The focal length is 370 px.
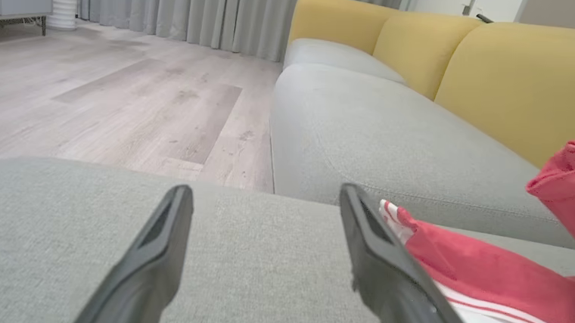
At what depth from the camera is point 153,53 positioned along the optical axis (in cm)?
274.4

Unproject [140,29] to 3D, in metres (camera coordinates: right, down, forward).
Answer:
(-1.424, -1.285, 3.487)

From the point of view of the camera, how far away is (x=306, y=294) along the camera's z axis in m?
0.27

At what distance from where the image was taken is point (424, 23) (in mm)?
1962

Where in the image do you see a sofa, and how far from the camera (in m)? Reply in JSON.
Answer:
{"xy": [574, 75], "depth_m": 0.914}

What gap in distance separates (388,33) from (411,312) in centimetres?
264.7

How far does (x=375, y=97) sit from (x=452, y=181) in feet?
1.57

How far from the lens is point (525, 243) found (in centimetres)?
45.5

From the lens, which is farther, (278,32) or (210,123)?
(278,32)

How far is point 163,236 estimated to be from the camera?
0.08 m

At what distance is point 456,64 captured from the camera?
1520mm

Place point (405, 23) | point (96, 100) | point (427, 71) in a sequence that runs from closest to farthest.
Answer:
point (96, 100)
point (427, 71)
point (405, 23)

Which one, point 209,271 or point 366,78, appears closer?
point 209,271

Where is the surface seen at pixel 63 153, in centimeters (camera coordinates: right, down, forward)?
(-69.2, -2.4, 109.3)

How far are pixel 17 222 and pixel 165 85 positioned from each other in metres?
1.86

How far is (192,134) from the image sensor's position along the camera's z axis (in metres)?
1.47

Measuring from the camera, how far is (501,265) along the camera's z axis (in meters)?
0.28

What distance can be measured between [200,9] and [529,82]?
3058mm
